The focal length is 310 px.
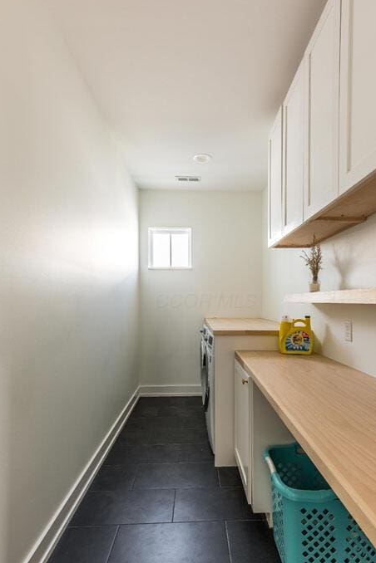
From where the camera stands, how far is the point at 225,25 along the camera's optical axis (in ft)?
5.40

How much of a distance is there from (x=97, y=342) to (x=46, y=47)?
67.5 inches

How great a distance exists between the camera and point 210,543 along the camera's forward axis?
1472 mm

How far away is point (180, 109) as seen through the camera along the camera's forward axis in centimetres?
236

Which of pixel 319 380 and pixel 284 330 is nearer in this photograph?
pixel 319 380

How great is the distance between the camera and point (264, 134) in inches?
106

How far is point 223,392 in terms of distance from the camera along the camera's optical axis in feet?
7.36

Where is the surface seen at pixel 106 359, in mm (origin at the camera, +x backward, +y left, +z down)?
(-2500, 655, 635)

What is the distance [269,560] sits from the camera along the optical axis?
53.3 inches

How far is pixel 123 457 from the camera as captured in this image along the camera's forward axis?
235 cm

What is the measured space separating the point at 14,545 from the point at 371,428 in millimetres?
1419

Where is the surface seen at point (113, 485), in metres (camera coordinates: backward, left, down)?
(-2.00, 0.49, 1.36)

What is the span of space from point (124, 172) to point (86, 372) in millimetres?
2113

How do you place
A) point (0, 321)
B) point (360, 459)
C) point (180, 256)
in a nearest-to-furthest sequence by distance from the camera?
1. point (360, 459)
2. point (0, 321)
3. point (180, 256)

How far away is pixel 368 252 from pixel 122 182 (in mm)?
2440

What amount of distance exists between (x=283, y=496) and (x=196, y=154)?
2.87 meters

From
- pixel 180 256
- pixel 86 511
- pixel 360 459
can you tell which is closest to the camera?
pixel 360 459

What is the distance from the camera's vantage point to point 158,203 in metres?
4.11

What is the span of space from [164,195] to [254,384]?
9.96 ft

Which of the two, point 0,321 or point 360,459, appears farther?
point 0,321

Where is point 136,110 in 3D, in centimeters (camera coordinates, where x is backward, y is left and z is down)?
(-241, 37, -126)

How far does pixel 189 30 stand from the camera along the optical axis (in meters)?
1.68
